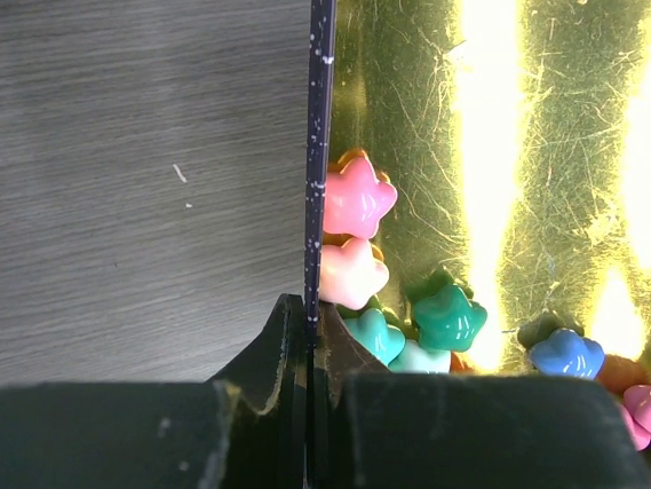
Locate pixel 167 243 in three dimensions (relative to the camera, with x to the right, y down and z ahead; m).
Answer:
(-0.087, -0.001, 0.245)

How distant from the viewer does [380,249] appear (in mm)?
174

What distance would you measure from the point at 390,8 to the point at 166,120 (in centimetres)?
13.6

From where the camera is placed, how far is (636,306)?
0.631 ft

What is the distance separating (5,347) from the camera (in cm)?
23.0

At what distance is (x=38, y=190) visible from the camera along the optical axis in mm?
224

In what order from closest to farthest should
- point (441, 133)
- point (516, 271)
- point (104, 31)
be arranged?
point (441, 133) < point (516, 271) < point (104, 31)

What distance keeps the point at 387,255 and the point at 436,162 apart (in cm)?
4.0

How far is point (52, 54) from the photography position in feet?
0.71

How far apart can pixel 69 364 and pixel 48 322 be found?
26mm

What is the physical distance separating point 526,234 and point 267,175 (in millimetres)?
140

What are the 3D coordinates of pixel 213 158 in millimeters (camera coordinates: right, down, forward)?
(-61, -47, 245)

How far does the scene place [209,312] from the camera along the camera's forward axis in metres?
0.26

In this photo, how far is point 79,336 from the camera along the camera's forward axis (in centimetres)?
23.9

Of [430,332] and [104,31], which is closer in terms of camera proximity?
[430,332]

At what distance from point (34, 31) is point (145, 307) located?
5.81 inches

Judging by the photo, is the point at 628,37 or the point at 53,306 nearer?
the point at 628,37

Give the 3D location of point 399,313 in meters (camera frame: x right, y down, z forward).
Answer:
(0.030, 0.028, 0.181)

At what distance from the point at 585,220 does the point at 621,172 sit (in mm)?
23

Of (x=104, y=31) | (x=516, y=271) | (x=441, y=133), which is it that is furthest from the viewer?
(x=104, y=31)

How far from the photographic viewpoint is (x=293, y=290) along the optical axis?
0.882 ft

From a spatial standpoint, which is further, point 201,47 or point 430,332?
point 201,47

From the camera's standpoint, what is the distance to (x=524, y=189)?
176mm
